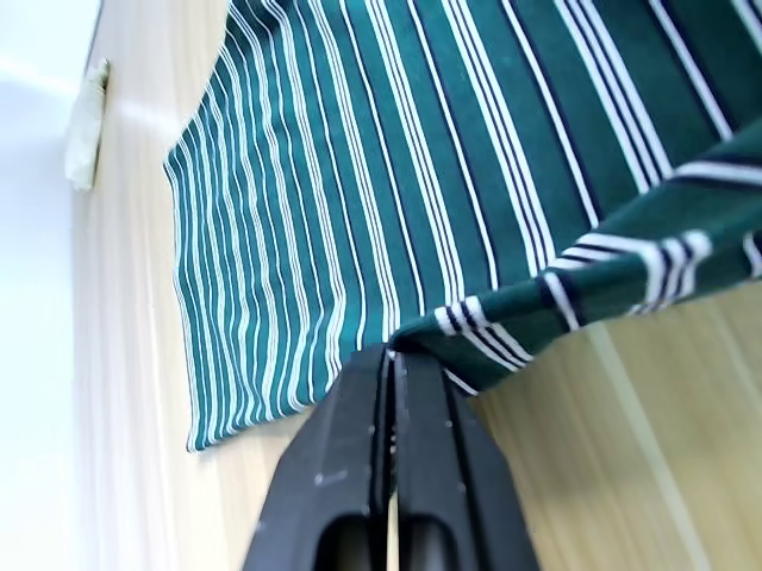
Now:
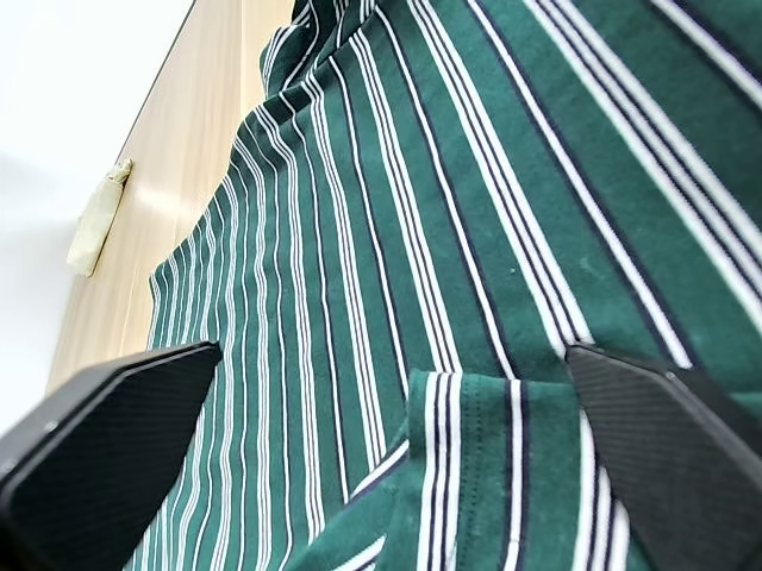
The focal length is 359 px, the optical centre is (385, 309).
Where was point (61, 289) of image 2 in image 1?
[64, 206]
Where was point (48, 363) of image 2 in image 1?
[70, 276]
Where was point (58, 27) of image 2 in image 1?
out of view
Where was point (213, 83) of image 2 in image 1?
out of view
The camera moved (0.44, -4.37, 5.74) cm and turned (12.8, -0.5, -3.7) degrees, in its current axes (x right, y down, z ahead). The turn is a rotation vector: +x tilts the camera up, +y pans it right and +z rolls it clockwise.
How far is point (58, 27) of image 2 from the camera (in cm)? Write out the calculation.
Same point in image 1: out of view, so can't triangulate
Estimated depth ≈ 58.1 cm
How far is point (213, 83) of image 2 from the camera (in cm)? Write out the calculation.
Same point in image 1: out of view, so can't triangulate
Estimated depth ≈ 41.5 cm
